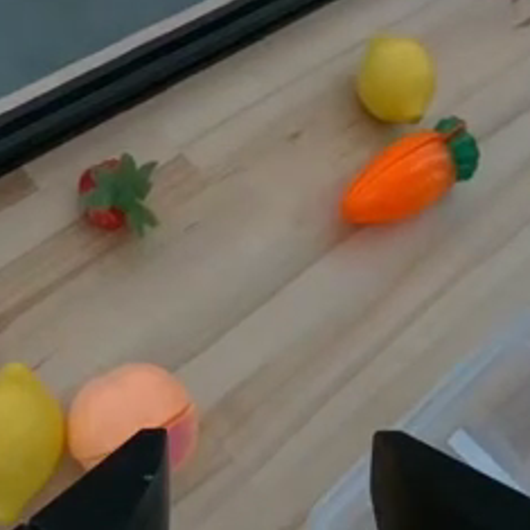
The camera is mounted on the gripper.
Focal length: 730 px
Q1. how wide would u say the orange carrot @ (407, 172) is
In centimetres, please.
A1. About 3.8cm.

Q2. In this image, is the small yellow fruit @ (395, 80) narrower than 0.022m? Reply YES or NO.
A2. NO.

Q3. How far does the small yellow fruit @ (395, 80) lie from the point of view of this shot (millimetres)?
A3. About 409mm.

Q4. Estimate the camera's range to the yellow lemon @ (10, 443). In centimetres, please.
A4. About 28.0cm.

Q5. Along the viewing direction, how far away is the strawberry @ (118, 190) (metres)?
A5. About 0.347m.

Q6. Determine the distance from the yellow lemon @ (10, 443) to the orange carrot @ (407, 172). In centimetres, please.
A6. About 24.3cm.

